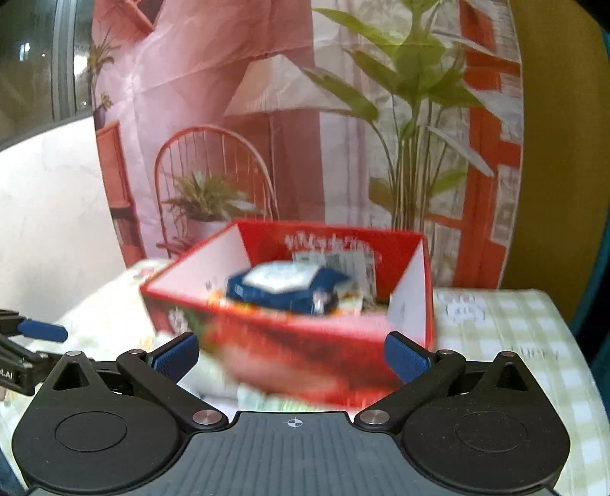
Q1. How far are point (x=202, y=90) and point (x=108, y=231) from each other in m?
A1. about 0.796 meters

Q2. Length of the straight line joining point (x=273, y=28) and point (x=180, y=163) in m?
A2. about 0.433 meters

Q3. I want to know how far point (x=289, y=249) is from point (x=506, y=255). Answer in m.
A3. about 0.433 meters

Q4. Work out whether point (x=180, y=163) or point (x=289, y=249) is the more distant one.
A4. point (x=180, y=163)

